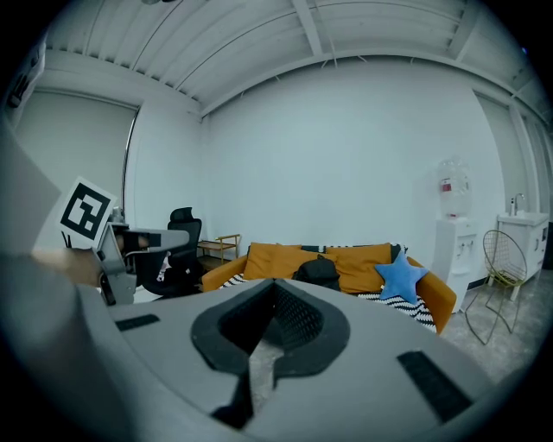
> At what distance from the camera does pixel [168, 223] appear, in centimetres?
Approximately 127.5 cm.
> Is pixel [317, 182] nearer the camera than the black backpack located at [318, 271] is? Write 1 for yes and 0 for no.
0
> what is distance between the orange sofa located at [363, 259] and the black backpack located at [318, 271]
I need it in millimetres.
Approximately 381 mm.
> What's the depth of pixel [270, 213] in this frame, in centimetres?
Approximately 131.0 cm.
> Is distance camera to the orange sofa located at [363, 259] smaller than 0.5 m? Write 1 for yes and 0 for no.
0
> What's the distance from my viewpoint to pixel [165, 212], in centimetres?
Approximately 124.9 cm.
